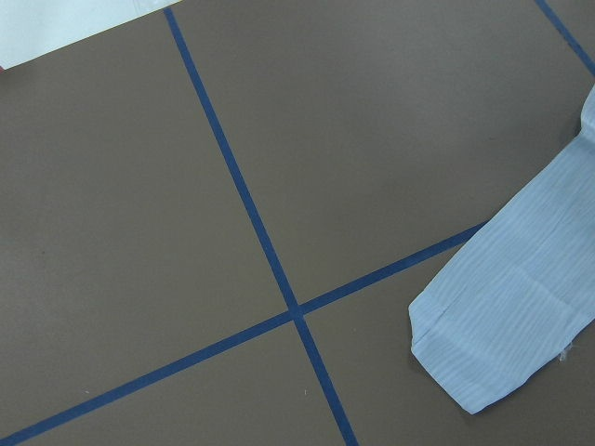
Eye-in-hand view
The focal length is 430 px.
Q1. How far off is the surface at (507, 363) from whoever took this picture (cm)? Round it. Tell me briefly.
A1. The z-distance from the camera to the surface at (507, 363) is 38 cm.

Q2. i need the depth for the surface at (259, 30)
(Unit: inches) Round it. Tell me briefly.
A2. Along the camera's viewing axis, the surface at (259, 30) is 20 in out.

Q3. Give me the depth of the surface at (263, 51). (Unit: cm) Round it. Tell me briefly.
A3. The depth of the surface at (263, 51) is 49 cm.

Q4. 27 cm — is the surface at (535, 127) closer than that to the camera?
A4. No

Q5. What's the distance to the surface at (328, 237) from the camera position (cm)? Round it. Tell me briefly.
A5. The distance between the lens and the surface at (328, 237) is 43 cm.

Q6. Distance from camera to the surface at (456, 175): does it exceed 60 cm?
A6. No

